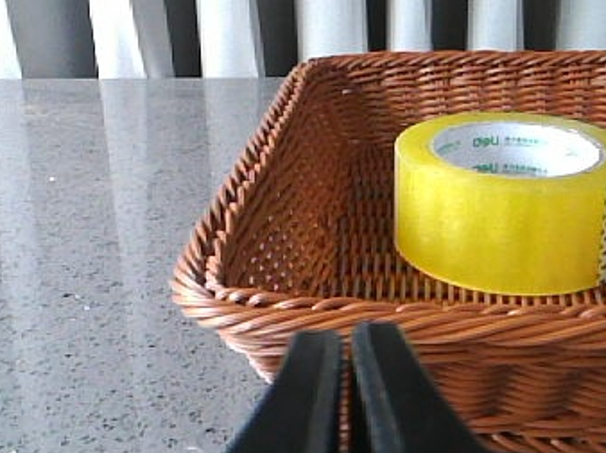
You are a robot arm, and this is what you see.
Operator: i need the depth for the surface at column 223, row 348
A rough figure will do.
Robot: ~37 centimetres
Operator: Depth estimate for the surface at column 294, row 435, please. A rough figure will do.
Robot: ~9 centimetres
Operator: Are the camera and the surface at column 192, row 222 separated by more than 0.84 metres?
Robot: no
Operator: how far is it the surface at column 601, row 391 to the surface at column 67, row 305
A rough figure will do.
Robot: ~25 centimetres
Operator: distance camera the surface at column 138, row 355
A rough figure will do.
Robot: ~37 centimetres
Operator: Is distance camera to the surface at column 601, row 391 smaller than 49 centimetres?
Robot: yes
